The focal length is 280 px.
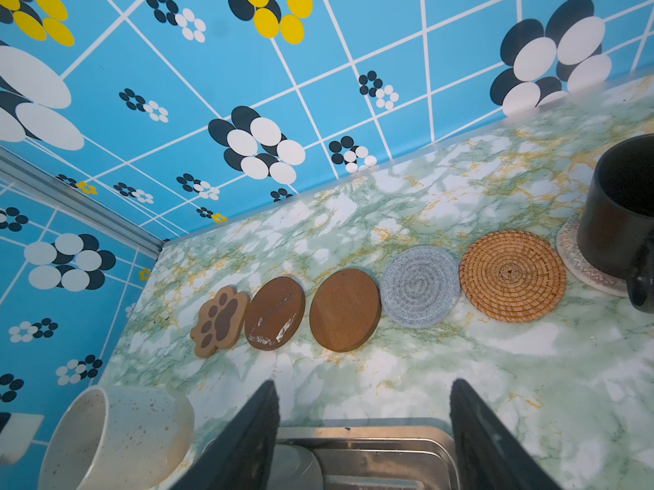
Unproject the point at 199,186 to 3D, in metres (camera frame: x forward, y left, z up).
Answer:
(0.656, 0.280, 0.125)

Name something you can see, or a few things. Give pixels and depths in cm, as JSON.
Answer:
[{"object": "pale zigzag-edged coaster", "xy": [585, 272], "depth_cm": 24.8}, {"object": "brown paw-shaped coaster", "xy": [220, 319], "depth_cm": 51.2}, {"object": "cream-white speckled mug", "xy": [118, 437], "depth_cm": 27.3}]

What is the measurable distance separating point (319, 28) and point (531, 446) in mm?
512

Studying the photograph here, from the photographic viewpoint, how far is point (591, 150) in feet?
0.997

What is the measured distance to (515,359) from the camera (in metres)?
0.255

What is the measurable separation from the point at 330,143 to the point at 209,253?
36.2 centimetres

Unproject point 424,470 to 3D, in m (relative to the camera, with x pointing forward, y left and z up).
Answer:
(0.256, -0.094, -0.201)

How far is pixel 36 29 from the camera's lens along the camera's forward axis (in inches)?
17.28

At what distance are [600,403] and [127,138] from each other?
77.9 centimetres

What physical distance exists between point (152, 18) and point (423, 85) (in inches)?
15.56

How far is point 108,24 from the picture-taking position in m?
0.421

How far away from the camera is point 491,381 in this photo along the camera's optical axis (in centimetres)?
25.7

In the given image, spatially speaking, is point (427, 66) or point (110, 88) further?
point (110, 88)

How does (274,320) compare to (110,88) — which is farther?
(110,88)

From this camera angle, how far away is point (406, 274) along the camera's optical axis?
0.357 metres

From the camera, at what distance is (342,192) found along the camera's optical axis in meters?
0.517

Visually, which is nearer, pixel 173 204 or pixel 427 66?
pixel 427 66

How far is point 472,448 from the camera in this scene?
7.1cm
